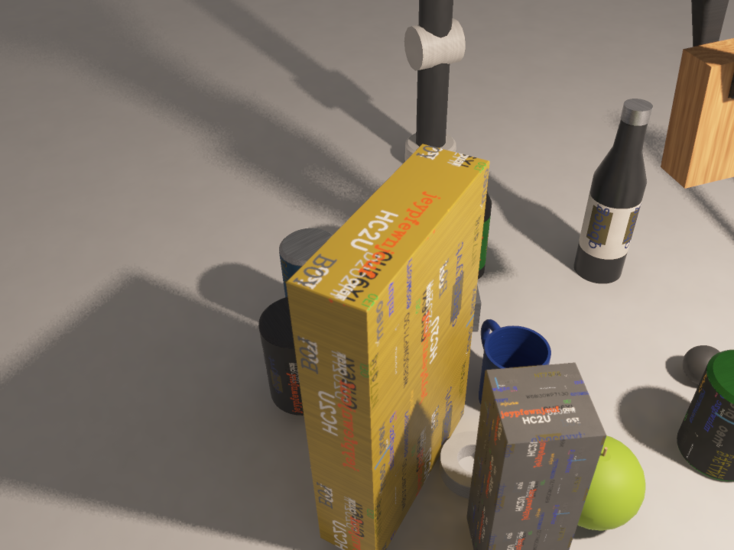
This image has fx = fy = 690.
Q: When you look at this photo, can you tell me which of the two, the box seen at (388, 342) or the bottle seen at (615, 199), is positioned farther away from the camera that took it?
A: the bottle
Q: Please tell me the depth of the spot at (706, 78) as seen from the camera. In cm, please. No need to be exact. Write numbers in words.
A: fifty-two centimetres
Q: camera to the spot at (86, 350) distance pls
In cm, please. No need to be exact. Write numbers in words.
A: eighty-one centimetres
Q: How far from the camera would you say the spot at (729, 431) is, in cm? No need to be exact. Write numbers in words.
A: sixty-one centimetres
Q: If I'm looking through this camera, how far away is the spot at (733, 455), in cm? No need to be exact. Write numbers in words.
A: sixty-three centimetres
